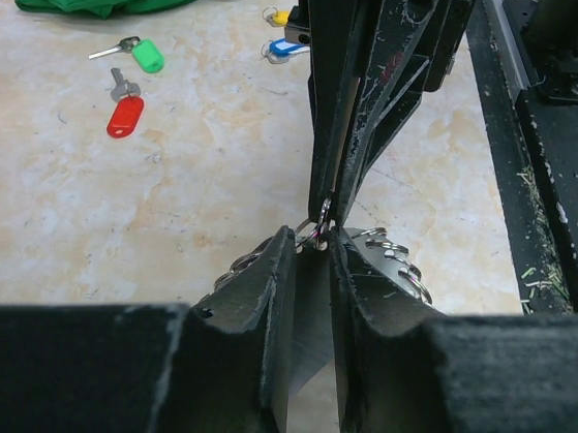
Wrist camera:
Because of the green key @ (147,55), which side of the frame is the safe lane, left or right?
Right.
If the image were flipped top to bottom before planning, on which side, left or right, would the red key @ (129,110) appear?
Left.
Suppose a sheet of paper hides the photo's right half. Would most of the green key @ (147,55) be hidden?
No.
If this photo were printed as a transparency, would the red key @ (129,110) appear on the left or right when viewed face-down?
Right.
From the camera's point of view, which way should the gripper move to get away from the silver key @ (124,45), left or right?
Right.
